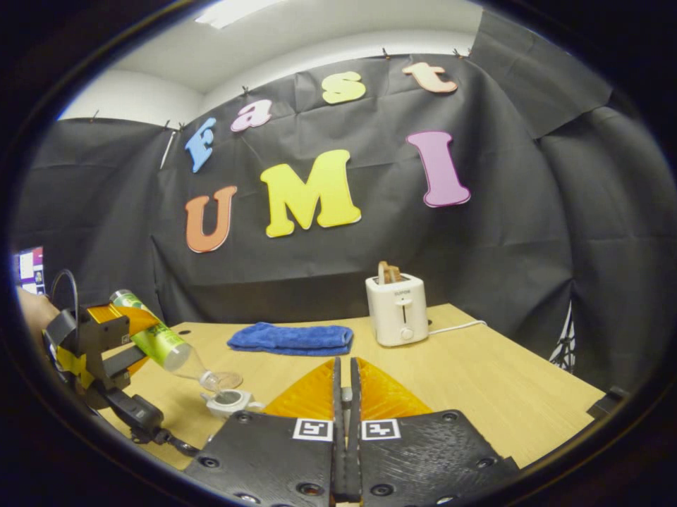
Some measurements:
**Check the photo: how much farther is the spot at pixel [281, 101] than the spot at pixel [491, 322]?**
That's about 28.7 cm.

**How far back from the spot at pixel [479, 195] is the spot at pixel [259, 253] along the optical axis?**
The spot at pixel [259, 253] is 20.8 cm farther back.

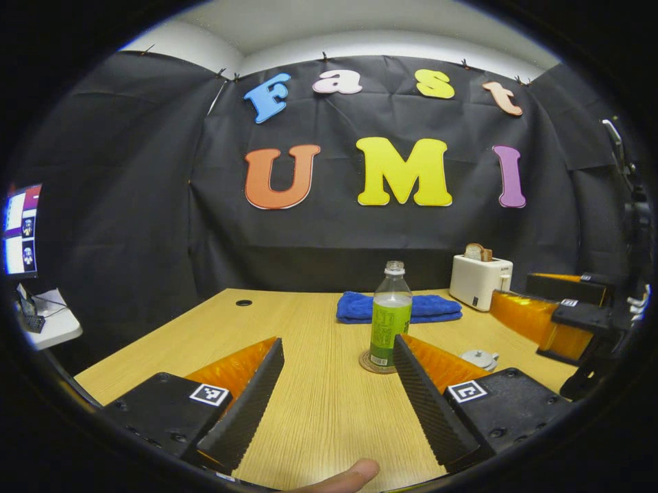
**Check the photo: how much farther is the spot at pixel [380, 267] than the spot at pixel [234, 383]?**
That's about 62.4 cm.

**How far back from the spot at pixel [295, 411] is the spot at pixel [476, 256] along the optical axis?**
The spot at pixel [476, 256] is 34.6 cm farther back.

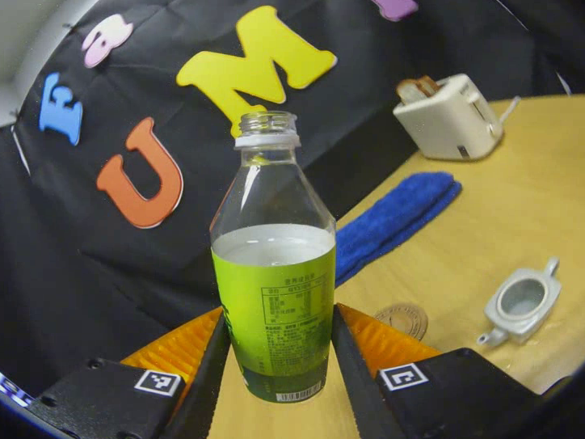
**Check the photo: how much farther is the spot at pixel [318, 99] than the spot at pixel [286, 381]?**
That's about 43.3 cm.

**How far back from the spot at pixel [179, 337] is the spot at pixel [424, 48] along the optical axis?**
The spot at pixel [424, 48] is 35.7 cm farther back.

